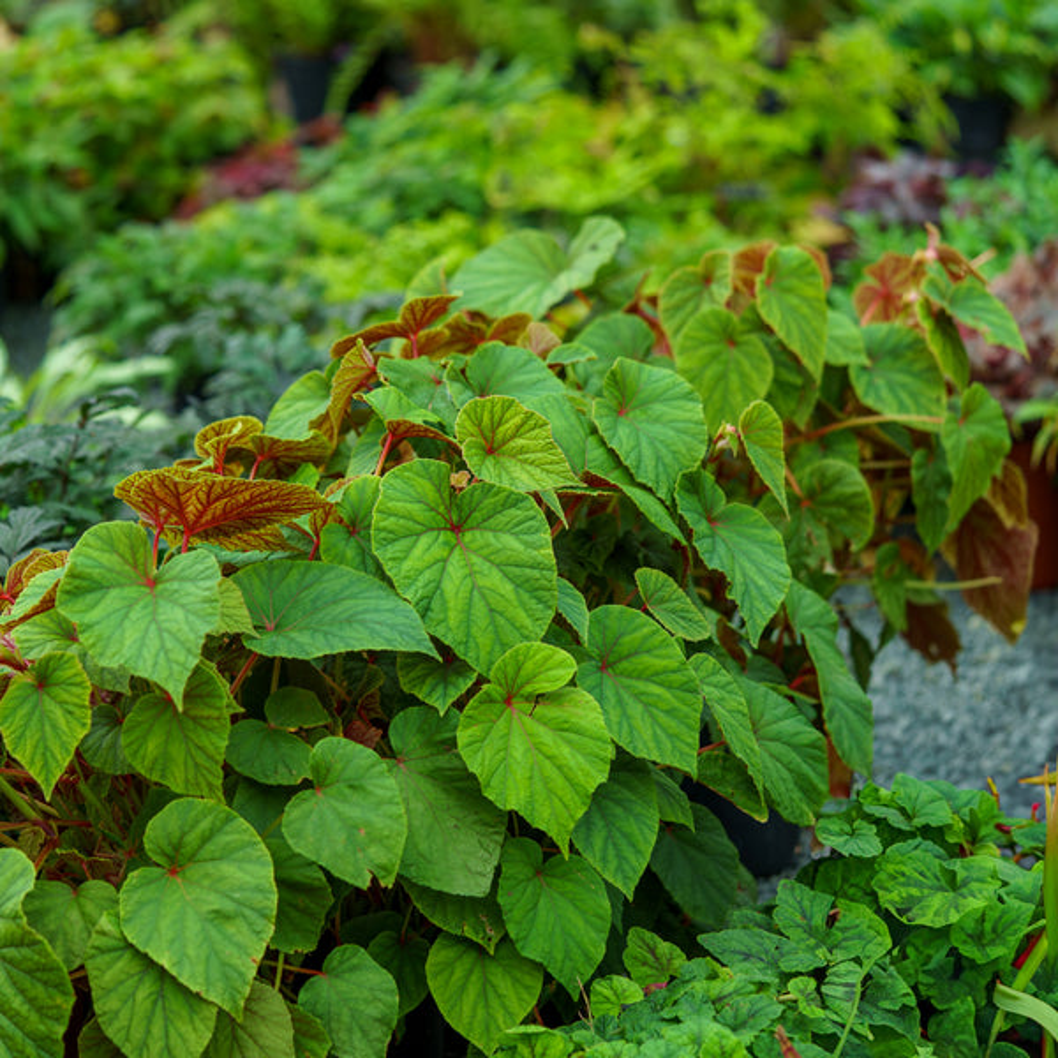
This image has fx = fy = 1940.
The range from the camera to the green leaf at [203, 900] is 1.19 m.
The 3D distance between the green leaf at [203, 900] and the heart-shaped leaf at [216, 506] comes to 0.26 m.
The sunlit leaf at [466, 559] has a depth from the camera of 1.31 m.
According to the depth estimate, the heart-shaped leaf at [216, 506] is 1.27 m from the camera.
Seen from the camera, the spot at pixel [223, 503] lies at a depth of 1.27 m.
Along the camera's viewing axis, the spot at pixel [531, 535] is 1.32 m out.
